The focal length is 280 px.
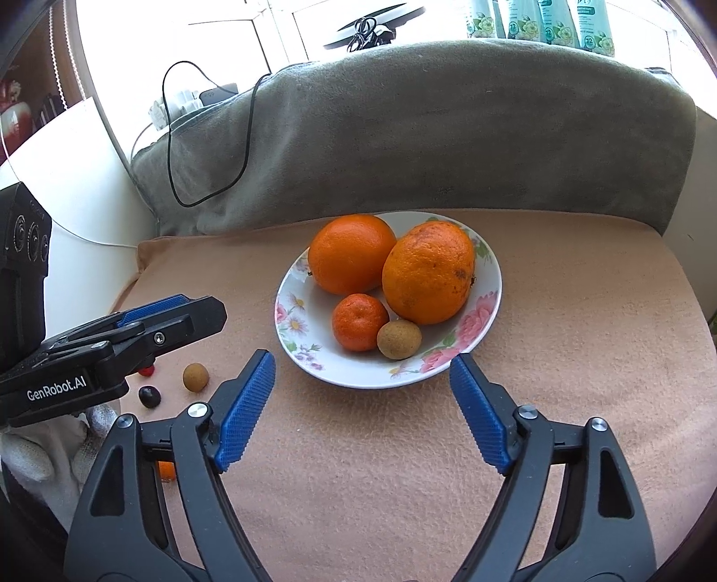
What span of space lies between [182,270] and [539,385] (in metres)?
0.464

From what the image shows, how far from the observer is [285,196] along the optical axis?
0.291m

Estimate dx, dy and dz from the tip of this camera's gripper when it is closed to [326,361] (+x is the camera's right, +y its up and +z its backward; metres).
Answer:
(-0.024, -0.017, -0.049)

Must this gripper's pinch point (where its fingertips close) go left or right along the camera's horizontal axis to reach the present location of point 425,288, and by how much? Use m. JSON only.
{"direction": "right", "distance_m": 0.037}

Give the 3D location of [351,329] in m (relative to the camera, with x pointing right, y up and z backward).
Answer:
(-0.006, -0.032, -0.182)

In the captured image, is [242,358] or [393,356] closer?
[393,356]

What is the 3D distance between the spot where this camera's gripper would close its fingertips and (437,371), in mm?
47

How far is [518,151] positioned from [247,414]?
275mm

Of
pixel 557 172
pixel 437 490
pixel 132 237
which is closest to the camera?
pixel 437 490

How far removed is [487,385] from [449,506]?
3.56 inches

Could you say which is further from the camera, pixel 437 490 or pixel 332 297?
pixel 332 297

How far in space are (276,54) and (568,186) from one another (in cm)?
103.8

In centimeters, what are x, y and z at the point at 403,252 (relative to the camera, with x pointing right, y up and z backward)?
(2.7, 1.8, -16.6)

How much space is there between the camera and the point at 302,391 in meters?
0.191

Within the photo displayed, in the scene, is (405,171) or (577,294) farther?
(405,171)

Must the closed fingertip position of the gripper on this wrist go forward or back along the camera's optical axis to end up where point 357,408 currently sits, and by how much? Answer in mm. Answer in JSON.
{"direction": "forward", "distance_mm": 42}

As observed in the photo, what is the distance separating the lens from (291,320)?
0.211 m

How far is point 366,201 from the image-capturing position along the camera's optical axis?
290mm

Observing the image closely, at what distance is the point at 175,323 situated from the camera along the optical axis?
100 millimetres

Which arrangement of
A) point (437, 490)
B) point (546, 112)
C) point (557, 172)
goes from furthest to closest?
point (557, 172) → point (546, 112) → point (437, 490)

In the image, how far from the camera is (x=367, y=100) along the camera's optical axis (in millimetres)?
202

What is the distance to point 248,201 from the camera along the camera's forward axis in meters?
0.310

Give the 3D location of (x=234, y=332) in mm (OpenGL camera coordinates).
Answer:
(-125, -50, -251)

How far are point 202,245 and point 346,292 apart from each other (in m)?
0.317

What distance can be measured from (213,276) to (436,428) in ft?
1.050

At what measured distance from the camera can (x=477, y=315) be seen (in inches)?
6.70

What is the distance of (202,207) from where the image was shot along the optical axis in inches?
14.57
